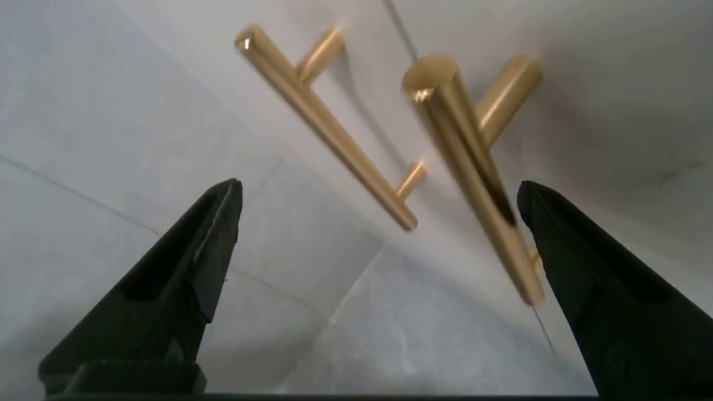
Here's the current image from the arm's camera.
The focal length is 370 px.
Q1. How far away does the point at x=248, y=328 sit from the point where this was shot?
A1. About 72.8 centimeters.

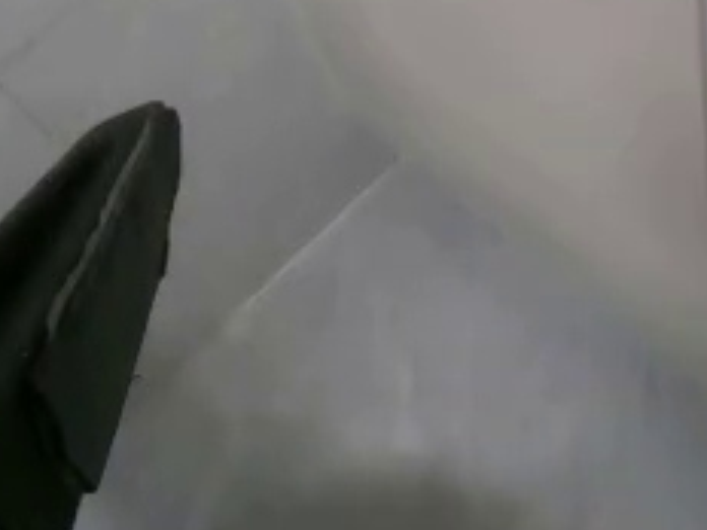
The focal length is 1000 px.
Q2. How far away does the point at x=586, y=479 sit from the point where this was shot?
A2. About 82.9 centimeters.

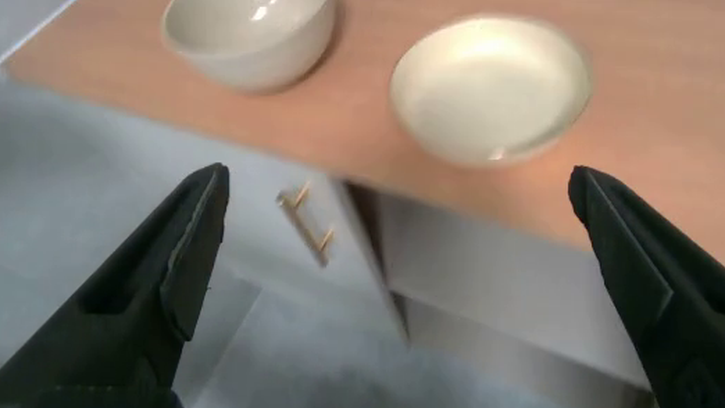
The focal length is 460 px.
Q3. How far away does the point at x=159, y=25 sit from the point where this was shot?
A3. About 50.2 centimeters.

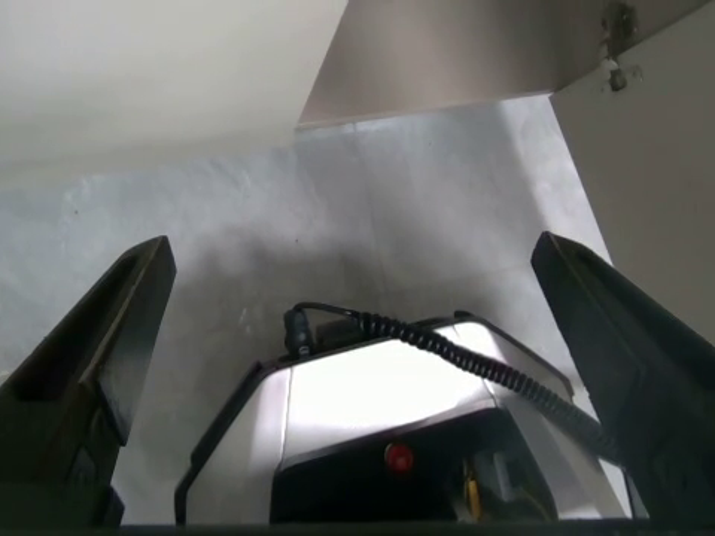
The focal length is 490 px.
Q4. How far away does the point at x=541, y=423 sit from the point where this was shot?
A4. About 52.8 centimeters.

